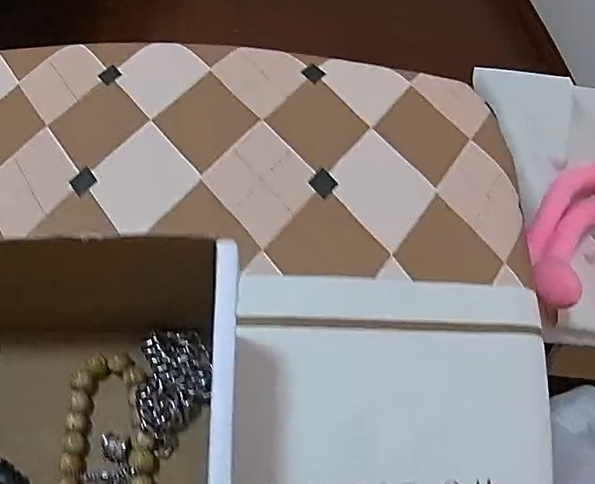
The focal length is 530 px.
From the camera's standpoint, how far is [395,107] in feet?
1.007

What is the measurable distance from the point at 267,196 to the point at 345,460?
131mm

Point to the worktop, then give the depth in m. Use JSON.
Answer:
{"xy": [171, 144], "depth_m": 0.273}

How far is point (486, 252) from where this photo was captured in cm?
26.0

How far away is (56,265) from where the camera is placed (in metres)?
0.167

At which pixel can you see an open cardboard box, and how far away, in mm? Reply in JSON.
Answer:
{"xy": [226, 427], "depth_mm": 130}

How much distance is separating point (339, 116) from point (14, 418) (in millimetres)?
228

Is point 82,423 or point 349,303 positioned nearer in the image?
point 82,423

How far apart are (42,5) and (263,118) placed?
1.122 m

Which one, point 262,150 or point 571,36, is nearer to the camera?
point 262,150

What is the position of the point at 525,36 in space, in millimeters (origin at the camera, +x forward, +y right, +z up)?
(1205, 584, 556)

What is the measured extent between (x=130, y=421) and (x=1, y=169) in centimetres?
16.2

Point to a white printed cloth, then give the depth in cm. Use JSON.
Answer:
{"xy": [385, 392], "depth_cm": 21.4}

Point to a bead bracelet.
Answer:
(98, 478)

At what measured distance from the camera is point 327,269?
0.242 metres

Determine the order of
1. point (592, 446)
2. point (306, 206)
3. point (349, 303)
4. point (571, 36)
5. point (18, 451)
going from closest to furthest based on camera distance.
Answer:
point (18, 451) → point (349, 303) → point (306, 206) → point (592, 446) → point (571, 36)

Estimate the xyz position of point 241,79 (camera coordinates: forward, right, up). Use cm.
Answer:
(30.5, -3.1, 9.8)

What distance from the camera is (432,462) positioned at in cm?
20.0

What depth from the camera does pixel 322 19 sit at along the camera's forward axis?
1.125 meters

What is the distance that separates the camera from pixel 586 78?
950mm

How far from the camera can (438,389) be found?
0.715 feet
